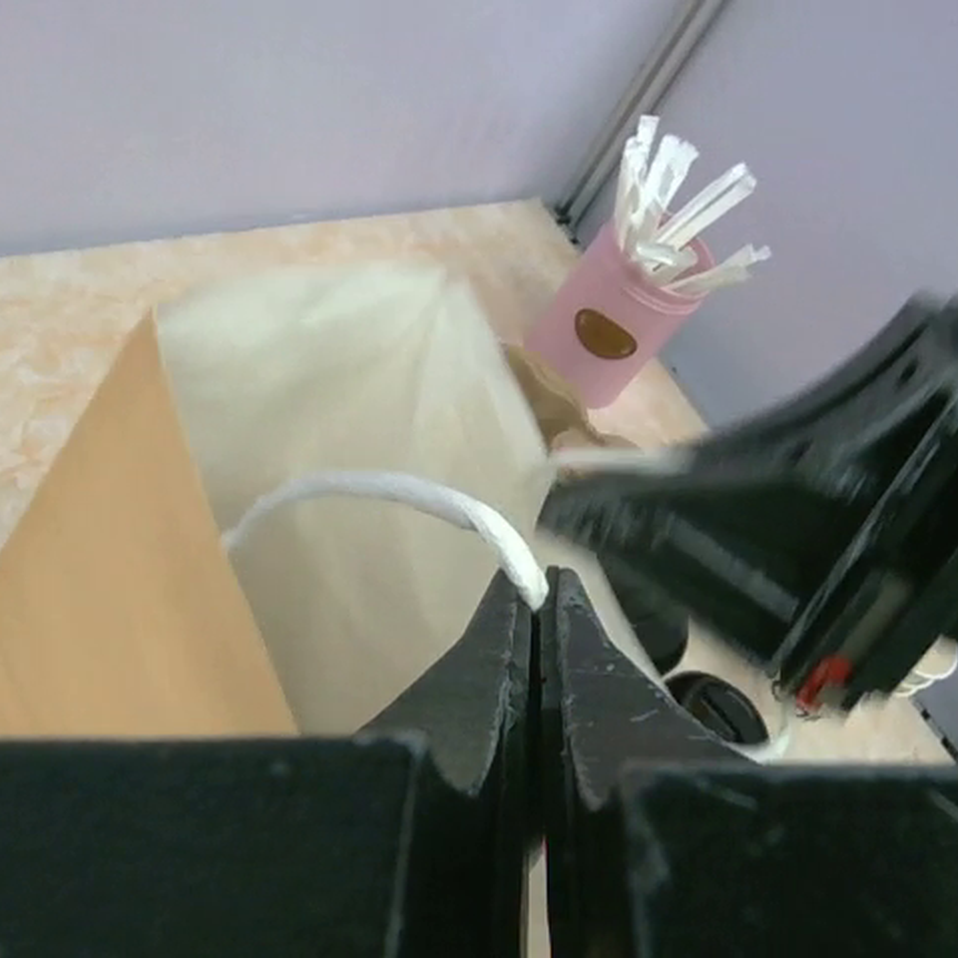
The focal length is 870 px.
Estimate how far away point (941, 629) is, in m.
0.207
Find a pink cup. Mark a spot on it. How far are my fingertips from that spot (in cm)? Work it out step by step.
Where the fingertips would meet: pixel (539, 591), depth ≈ 14.9 cm
Pink cup: pixel (609, 320), depth ≈ 71.7 cm
Ahead = object depth − fingertip depth = 71.7 − 14.9 = 56.8 cm
Right of the fingertips ≈ 5.9 cm
Down from the fingertips ≈ -15.1 cm
Distance = √(ahead² + right² + down²) = √(56.8² + 5.9² + (-15.1)²) = 59.1 cm
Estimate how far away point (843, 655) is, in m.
0.222
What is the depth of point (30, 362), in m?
0.571
